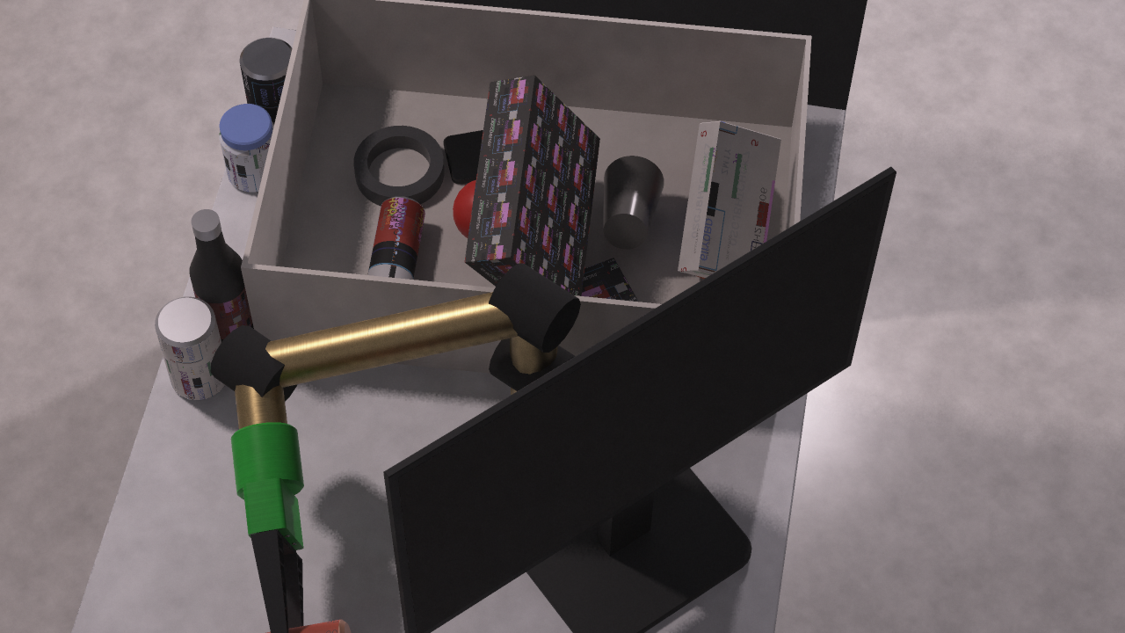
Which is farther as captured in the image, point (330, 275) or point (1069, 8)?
point (1069, 8)

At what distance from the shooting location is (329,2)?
98.67 inches

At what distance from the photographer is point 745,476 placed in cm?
234.6

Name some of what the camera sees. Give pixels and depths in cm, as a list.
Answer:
- can (189, 346): 229.3 cm

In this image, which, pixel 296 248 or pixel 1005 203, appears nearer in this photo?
pixel 296 248

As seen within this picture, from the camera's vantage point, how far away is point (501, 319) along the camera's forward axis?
211.1 cm

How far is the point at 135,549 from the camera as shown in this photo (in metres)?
2.292

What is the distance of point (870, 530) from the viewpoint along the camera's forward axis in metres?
3.287

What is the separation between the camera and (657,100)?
259.3 centimetres

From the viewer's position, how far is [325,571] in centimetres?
227.9

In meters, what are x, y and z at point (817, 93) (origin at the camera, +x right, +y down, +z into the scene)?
(0.361, -0.315, 2.981)

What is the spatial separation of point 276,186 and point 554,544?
1.858 feet

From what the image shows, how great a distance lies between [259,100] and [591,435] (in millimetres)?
760

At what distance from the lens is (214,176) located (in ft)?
11.962

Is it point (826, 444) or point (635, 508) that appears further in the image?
point (826, 444)

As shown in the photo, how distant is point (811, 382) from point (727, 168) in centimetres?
28.3

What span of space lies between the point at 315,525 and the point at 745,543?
47.0cm

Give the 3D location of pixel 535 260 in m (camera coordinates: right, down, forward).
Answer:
(-0.030, -0.061, 2.321)
